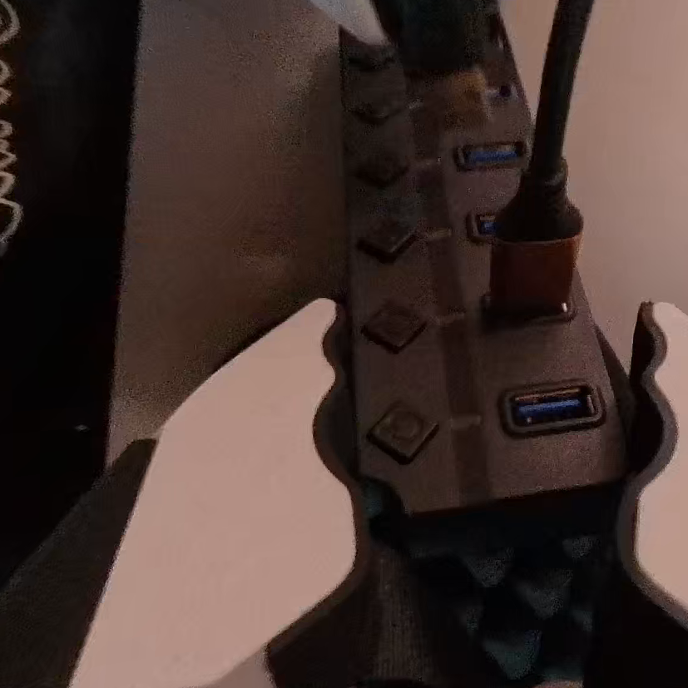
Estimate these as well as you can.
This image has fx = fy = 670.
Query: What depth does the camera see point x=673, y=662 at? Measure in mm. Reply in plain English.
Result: Looking through the camera, point x=673, y=662 is about 63 mm away.
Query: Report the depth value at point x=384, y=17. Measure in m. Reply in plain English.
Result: Point x=384, y=17 sits 0.115 m from the camera.
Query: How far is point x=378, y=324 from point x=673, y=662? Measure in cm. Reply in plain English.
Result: The vector from point x=378, y=324 to point x=673, y=662 has a length of 7.7 cm.
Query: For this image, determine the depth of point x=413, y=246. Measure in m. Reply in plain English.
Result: Point x=413, y=246 sits 0.136 m from the camera.
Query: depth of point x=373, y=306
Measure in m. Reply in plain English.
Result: Seen from the camera, point x=373, y=306 lies at a depth of 0.130 m.
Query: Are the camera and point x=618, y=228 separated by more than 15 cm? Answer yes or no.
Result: yes
